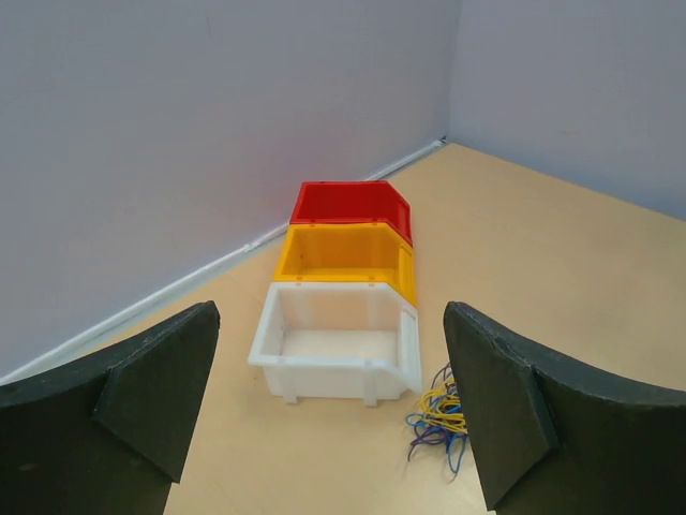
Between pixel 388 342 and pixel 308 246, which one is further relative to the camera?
pixel 308 246

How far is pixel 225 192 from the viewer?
0.638m

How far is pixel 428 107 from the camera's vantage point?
2.926 feet

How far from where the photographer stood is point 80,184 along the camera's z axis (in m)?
0.487

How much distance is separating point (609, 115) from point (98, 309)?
2.854ft

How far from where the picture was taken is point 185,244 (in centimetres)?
63.1

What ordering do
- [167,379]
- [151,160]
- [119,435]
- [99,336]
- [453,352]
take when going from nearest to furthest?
[119,435]
[167,379]
[453,352]
[151,160]
[99,336]

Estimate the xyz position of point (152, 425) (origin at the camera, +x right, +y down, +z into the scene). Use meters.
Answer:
(-0.046, 0.039, 0.100)

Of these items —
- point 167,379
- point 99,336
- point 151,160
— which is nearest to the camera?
point 167,379

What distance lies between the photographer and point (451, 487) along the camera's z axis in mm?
397

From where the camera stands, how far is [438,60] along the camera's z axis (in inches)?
33.16

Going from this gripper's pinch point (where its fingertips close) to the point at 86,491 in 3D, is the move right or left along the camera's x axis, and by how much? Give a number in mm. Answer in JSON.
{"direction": "left", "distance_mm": 42}

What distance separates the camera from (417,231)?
2.307 feet

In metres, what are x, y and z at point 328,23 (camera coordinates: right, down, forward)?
(-0.026, -0.360, 0.624)

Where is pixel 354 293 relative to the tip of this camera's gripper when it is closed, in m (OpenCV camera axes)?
(0.016, 0.019, 0.352)

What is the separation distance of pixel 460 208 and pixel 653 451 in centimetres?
72.4

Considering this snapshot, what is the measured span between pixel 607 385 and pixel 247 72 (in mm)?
600

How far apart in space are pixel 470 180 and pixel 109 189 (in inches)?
24.37

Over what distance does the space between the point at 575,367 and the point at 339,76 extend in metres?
0.686

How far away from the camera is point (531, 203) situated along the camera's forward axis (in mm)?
749

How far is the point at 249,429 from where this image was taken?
45.3 cm

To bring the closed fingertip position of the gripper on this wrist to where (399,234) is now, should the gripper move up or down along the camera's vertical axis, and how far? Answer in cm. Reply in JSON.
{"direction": "up", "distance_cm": 5.8}

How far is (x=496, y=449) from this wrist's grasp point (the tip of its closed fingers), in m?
0.071

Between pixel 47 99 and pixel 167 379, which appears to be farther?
pixel 47 99

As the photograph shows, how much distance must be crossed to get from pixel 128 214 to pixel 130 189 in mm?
34

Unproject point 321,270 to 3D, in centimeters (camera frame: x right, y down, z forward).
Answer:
(-3.8, 1.1, 63.4)
